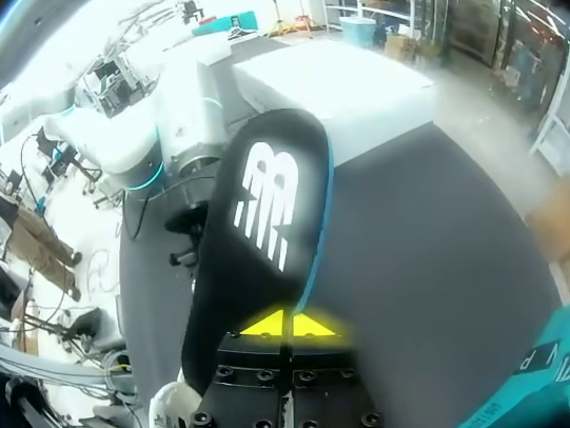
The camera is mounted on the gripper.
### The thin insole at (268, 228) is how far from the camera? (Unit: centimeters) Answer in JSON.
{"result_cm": 11.8}

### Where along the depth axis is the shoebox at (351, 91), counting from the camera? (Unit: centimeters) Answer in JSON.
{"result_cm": 29.6}

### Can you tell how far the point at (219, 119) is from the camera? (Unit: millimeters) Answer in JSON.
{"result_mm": 260}

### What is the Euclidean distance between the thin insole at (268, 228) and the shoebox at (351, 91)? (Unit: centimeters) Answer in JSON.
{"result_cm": 28.8}

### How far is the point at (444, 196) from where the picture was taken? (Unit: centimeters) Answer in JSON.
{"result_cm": 27.9}

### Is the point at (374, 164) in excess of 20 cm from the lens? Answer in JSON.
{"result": true}

